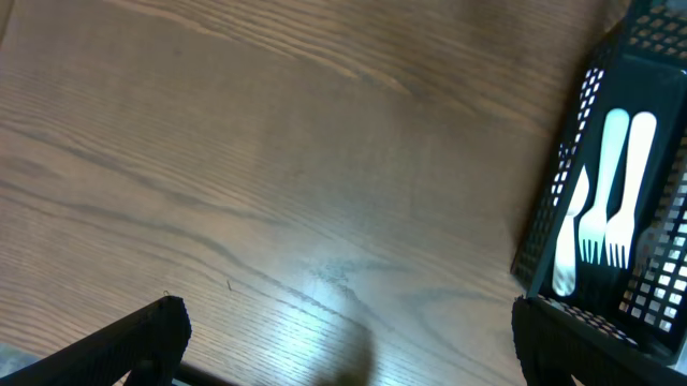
Sideways distance, fingertips to the white utensil handle @ (616, 123)?
(1) 27.8 centimetres left
(2) 27.8 centimetres right
2
How far ahead of your fingertips is the white fork @ (642, 129), counting only the way the gripper faces?
(1) 27.6 centimetres
(2) 11.3 centimetres
(3) 17.6 centimetres
1
Guess how far the white utensil handle @ (616, 123) is from the lens.
(1) 62.6 centimetres
(2) 35.4 centimetres
2
Quick one: lateral offset from the jaws to the white fork @ (642, 129)?
(1) 30.3 centimetres right
(2) 30.3 centimetres left
1
